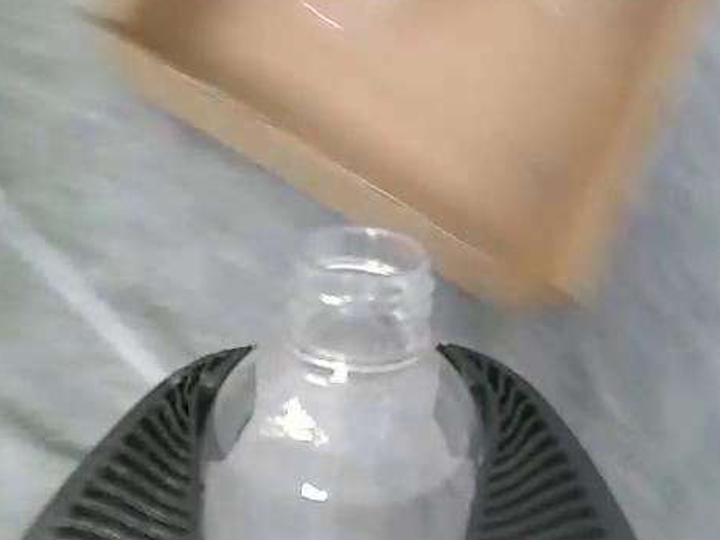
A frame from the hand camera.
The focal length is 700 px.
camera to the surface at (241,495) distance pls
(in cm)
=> 10.2 centimeters
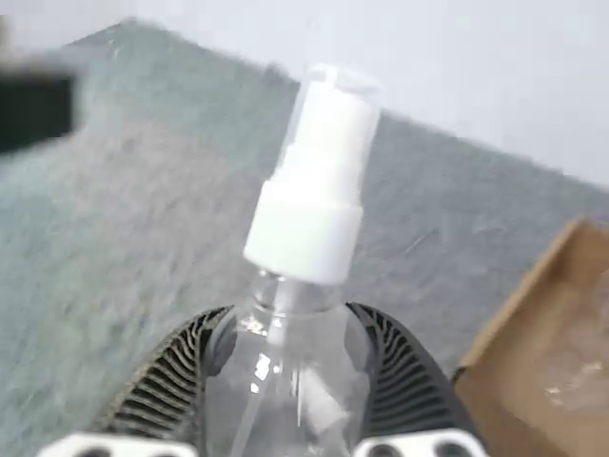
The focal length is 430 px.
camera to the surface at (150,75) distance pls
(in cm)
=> 58.5 centimeters
